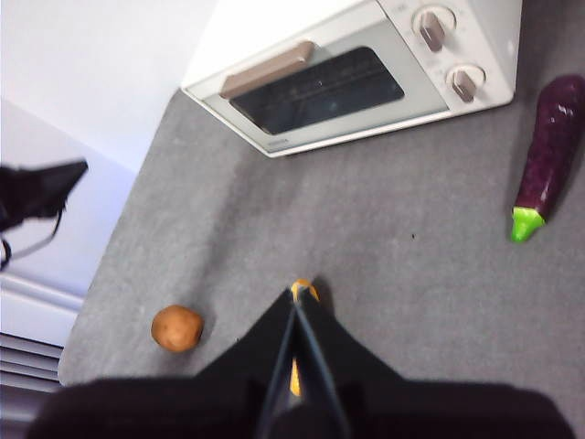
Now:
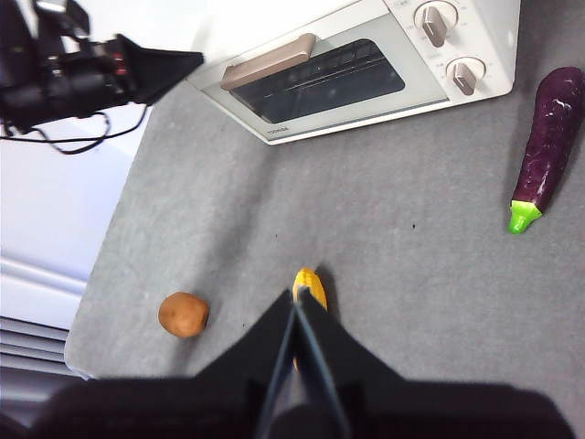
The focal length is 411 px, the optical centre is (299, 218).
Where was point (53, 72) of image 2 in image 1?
moved
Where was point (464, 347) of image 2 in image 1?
[466, 361]
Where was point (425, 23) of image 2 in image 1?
[423, 28]
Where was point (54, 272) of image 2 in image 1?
[53, 288]
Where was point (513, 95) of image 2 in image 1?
[514, 106]
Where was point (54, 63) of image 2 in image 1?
moved
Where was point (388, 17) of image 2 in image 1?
[386, 24]
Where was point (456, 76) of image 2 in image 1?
[455, 83]
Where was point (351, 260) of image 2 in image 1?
[349, 271]
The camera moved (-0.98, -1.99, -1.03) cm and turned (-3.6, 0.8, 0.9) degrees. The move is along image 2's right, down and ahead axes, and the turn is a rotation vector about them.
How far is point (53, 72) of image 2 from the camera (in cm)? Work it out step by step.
Match in image 1: it moved, so can't triangulate
Depth by eye: about 42.1 cm
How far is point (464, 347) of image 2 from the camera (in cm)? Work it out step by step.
Match in image 1: (466, 361)
Lens distortion: small
Corrected for the turn = (466, 361) rotated by (3.6, -0.8, -0.9) degrees = (458, 329)
Shift in y = 329 - 347 = -18 px
Pixels from centre = 329 - 218 = 111 px
Depth = (focal length * move down - pixels from centre * move ahead) / shift = (411 * (-1.99) - 111 * (-1.03)) / (-18) = (-817.89 - (-114.33)) / (-18) = -703.56 / (-18) = 39.1 cm
